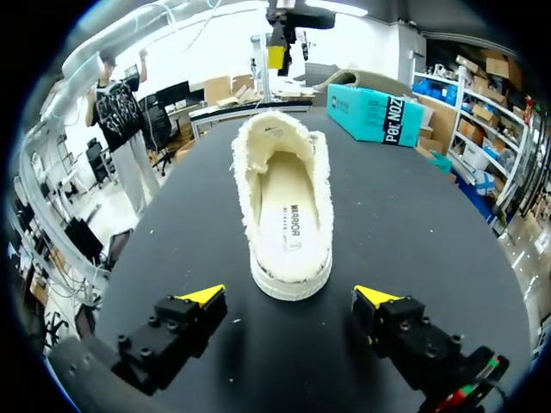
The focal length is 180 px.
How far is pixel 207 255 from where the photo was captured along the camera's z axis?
19.0 cm

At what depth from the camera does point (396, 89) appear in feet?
4.327

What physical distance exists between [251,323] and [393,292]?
13.9cm

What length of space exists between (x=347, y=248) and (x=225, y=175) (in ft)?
0.815

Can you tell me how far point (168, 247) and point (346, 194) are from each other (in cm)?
26.3

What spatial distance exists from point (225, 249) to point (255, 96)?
5.179 feet

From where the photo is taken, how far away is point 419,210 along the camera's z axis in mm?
234

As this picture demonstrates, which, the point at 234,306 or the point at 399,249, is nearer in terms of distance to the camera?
the point at 234,306

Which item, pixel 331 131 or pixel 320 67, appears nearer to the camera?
pixel 331 131

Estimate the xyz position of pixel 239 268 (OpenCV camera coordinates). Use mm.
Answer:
(-49, 50, 178)

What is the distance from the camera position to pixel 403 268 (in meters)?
0.167

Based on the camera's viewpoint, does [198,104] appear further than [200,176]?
Yes

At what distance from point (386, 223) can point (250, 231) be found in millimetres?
179

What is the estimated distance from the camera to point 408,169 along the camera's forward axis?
13.01 inches

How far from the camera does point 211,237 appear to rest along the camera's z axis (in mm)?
208

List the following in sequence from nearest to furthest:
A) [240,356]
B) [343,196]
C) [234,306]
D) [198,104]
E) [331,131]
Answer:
1. [240,356]
2. [234,306]
3. [343,196]
4. [331,131]
5. [198,104]

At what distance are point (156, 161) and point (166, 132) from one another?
64.8 centimetres

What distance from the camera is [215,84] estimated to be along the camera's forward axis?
1.300 meters

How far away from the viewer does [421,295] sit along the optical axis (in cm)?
14.0

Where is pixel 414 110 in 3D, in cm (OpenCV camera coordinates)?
(36.6, -31.4, 35.1)

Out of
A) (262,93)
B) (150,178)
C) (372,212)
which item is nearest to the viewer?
(372,212)

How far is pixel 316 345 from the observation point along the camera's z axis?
12.1cm

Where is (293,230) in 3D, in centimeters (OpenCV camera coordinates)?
(0.6, 1.1, 18.5)
